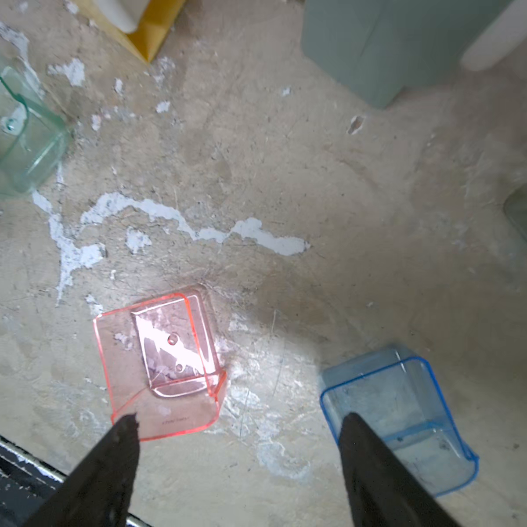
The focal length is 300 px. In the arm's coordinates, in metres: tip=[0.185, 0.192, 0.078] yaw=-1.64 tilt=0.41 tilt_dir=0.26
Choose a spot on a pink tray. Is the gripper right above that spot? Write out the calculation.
Pink tray: pixel (164, 355)
Where the gripper would land: (256, 348)
Error right in the image ≈ -0.055 m
Error up in the image ≈ -0.007 m
Image right, in the arm's axes = (cos(yaw), sin(yaw)) = (cos(-1.64), sin(-1.64)) = (-0.069, -0.998)
Image up, in the arm's axes = (-sin(yaw), cos(yaw)) = (0.998, -0.069)
Move = error right × image right + error up × image up = -0.055 × (-0.069, -0.998) + (-0.007) × (0.998, -0.069) = (-0.003, 0.055) m
Goal = tip + move = (0.185, 0.192) + (-0.003, 0.055) = (0.182, 0.247) m
Length of the move = √((-0.003)² + 0.055²) = 0.055 m
Lined up (within 0.02 m)? 0.055 ≥ 0.02, so no
